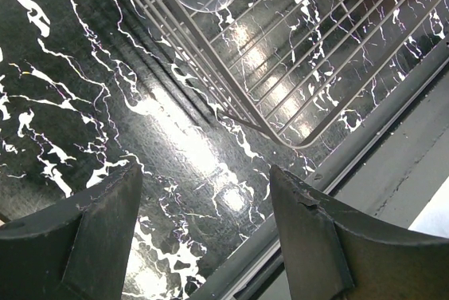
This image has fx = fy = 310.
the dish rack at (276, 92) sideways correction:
right by 73 millimetres
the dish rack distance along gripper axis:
176 millimetres
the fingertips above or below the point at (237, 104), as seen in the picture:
below
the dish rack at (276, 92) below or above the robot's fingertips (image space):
above
